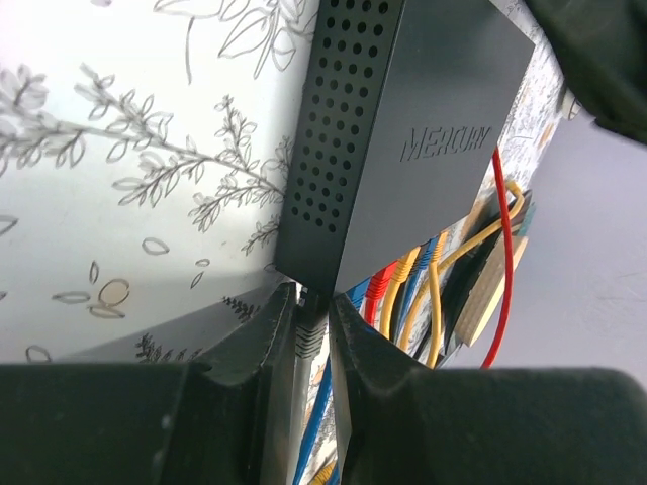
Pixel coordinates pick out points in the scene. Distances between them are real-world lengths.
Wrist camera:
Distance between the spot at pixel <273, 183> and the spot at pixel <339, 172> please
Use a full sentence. The distance separating the spot at pixel <273, 183> and the spot at pixel <339, 172> is roughly 2.1 cm.
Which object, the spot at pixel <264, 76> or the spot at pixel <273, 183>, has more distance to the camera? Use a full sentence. Of the spot at pixel <264, 76> and the spot at pixel <273, 183>, the more distant from the viewpoint is the spot at pixel <273, 183>.
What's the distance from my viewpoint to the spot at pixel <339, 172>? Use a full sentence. Seen from the camera, the spot at pixel <339, 172> lies at a depth of 11.8 cm.
